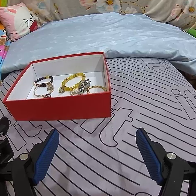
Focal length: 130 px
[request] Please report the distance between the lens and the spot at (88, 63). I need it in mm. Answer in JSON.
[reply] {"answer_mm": 372}
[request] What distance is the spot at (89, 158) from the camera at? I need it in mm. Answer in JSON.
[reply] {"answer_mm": 199}
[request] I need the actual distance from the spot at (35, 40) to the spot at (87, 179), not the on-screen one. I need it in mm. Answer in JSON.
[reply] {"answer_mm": 743}
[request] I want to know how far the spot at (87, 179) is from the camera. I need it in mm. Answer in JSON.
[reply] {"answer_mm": 171}
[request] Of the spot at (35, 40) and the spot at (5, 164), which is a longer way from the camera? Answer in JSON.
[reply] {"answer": "spot at (35, 40)"}
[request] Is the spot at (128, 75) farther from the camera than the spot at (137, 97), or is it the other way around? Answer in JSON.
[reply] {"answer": "spot at (128, 75)"}
